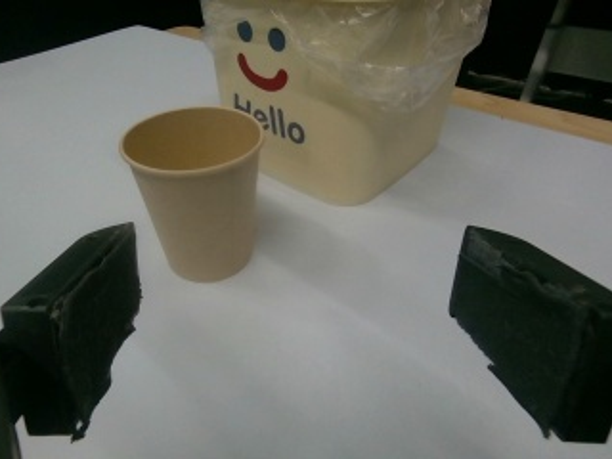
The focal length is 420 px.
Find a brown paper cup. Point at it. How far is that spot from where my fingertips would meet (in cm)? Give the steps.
Where the fingertips would meet: at (286, 253), depth ~ 11.2 cm
Brown paper cup: at (190, 148), depth ~ 25.3 cm
Forward = object depth - fingertip depth = 25.3 - 11.2 = 14.1 cm
Right of the fingertips ~ -4.7 cm
Down from the fingertips ~ -5.6 cm
Straight-line distance = sqrt(forward**2 + right**2 + down**2) = sqrt(14.1**2 + (-4.7)**2 + (-5.6)**2) = 15.9 cm
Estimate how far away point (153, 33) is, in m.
0.665
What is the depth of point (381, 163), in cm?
28.2
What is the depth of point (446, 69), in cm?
24.3
